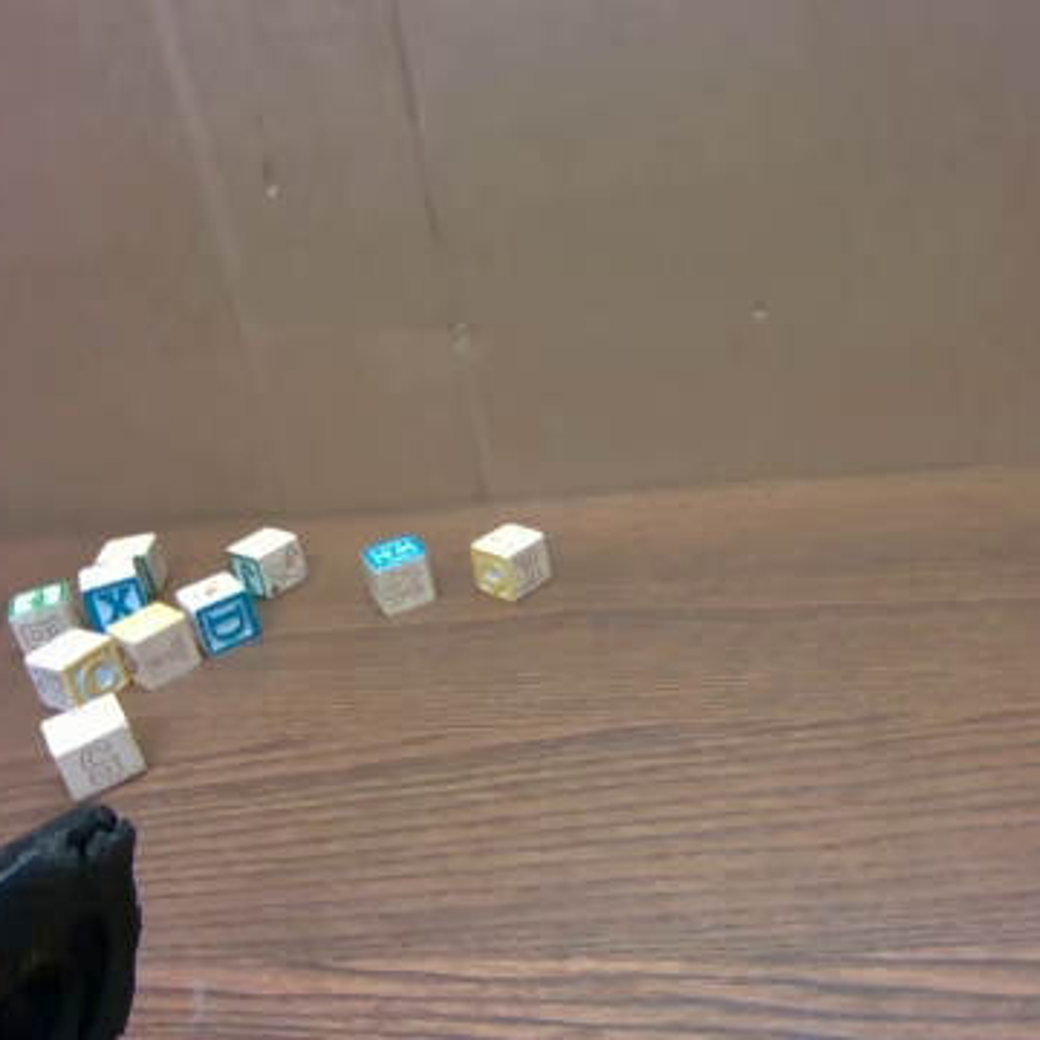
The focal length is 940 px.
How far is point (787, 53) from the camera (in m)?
0.514
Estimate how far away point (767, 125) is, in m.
0.531
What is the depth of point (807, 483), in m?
0.614
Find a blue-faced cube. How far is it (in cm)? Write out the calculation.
Pixel: (218, 605)
Opposite edges: (205, 581), (237, 646)
Apparent size = sqrt((237 - 205)^2 + (646 - 581)^2) = 72 px
True size ≈ 3.9 cm
Distance from the camera = focal length * true size / apparent size = 940 * 3.9 / 72 = 50.9 cm
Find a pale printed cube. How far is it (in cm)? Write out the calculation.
Pixel: (154, 637)
Opposite edges: (142, 613), (174, 677)
Apparent size = sqrt((174 - 142)^2 + (677 - 613)^2) = 72 px
True size ≈ 3.7 cm
Distance from the camera = focal length * true size / apparent size = 940 * 3.7 / 72 = 48.3 cm
